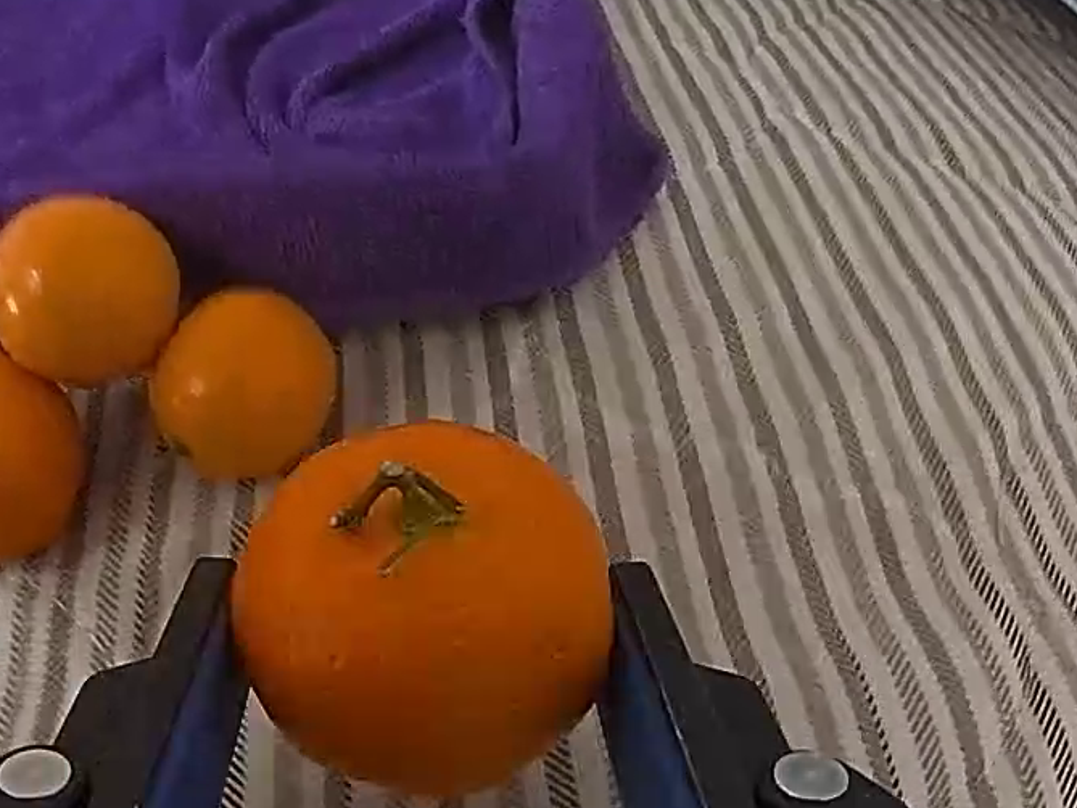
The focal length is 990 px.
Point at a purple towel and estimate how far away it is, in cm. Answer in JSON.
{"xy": [335, 55], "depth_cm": 25.3}
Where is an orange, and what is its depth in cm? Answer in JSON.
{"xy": [424, 622], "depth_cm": 9.2}
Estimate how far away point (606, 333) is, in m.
0.194
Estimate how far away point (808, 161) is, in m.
0.230
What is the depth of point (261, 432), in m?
0.161
